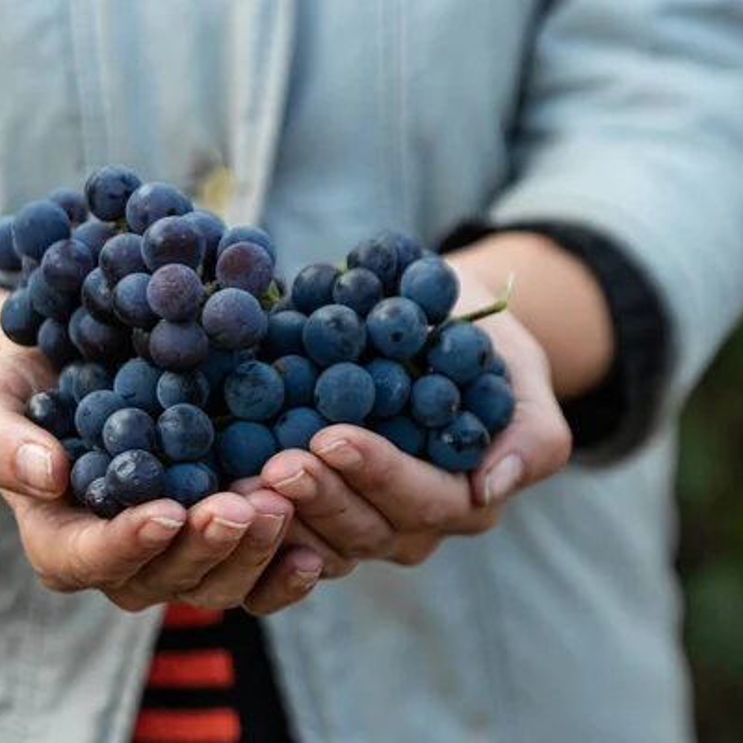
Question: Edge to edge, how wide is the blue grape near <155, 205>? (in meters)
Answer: 0.017 m

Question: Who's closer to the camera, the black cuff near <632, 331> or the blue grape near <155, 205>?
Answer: The blue grape

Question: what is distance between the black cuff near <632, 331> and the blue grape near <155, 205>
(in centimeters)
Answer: 21.7 cm

